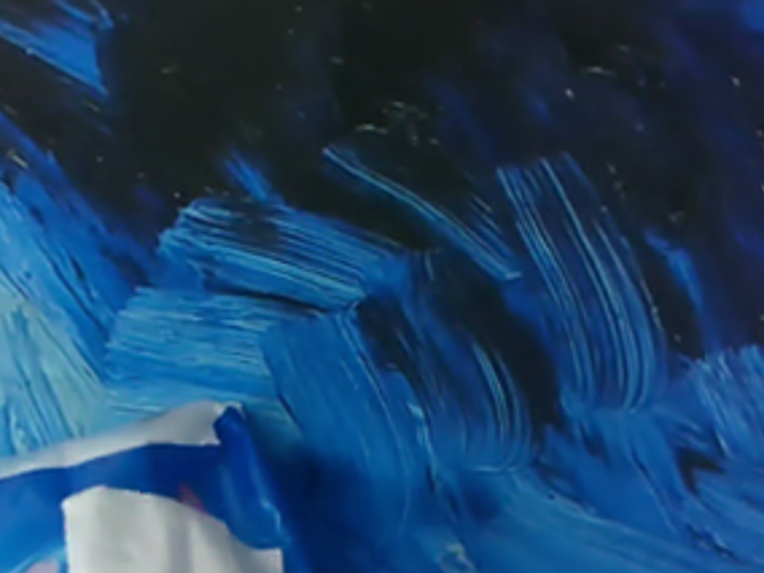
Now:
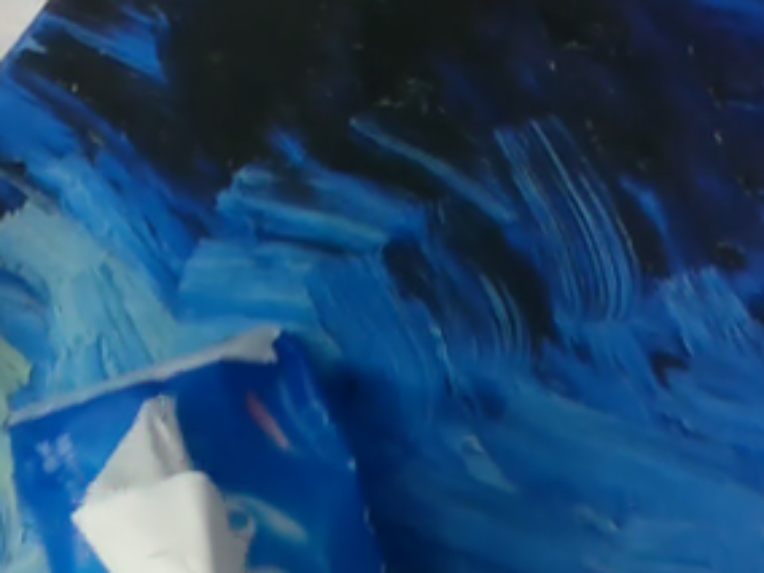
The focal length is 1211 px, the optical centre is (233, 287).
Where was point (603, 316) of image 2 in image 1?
[621, 401]
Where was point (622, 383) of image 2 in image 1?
[642, 485]
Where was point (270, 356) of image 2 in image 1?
[210, 437]
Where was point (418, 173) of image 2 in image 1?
[403, 217]
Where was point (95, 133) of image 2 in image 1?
[16, 151]
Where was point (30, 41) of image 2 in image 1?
out of view
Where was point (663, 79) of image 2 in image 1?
[703, 117]
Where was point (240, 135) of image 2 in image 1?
[191, 161]
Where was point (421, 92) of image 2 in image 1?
[410, 120]
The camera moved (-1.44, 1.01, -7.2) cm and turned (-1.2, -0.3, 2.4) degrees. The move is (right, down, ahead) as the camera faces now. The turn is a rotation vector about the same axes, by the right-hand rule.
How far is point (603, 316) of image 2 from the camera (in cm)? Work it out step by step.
Match in image 1: (621, 401)
Lens distortion: small
With the camera's turn undone = (621, 401) rotated by (1.2, 0.3, -2.4) degrees = (631, 359)
Disparity in y = 359 - 316 = 43 px
Pixels from centre = 359 - 287 = 72 px
Depth = (focal length * move down - pixels from centre * move ahead) / disparity = (1211 * 1.01 - 72 * (-7.2)) / 43 = (1223.11 - (-518.4)) / 43 = 1741.51 / 43 = 40.5 cm
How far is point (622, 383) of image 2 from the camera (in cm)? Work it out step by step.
Match in image 1: (642, 485)
Lens distortion: small
With the camera's turn undone = (642, 485) rotated by (1.2, 0.3, -2.4) degrees = (655, 442)
Disparity in y = 442 - 383 = 59 px
Pixels from centre = 442 - 287 = 155 px
Depth = (focal length * move down - pixels from centre * move ahead) / disparity = (1211 * 1.01 - 155 * (-7.2)) / 59 = (1223.11 - (-1116)) / 59 = 2339.11 / 59 = 39.6 cm
